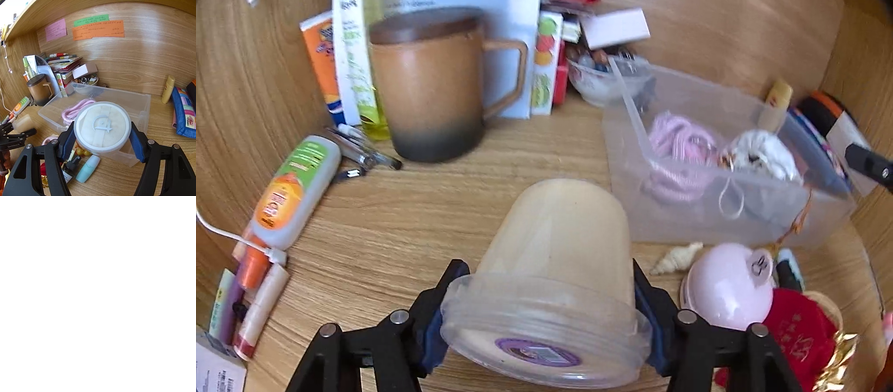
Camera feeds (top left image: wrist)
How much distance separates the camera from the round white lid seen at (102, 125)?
Close to 3.8 in.
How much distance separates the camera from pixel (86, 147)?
Close to 3.2 in.
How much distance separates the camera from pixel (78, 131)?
Close to 3.7 in.
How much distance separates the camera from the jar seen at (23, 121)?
Close to 7.3 in.
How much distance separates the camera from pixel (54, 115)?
Close to 10.7 in.
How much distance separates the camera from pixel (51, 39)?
Close to 14.1 in.
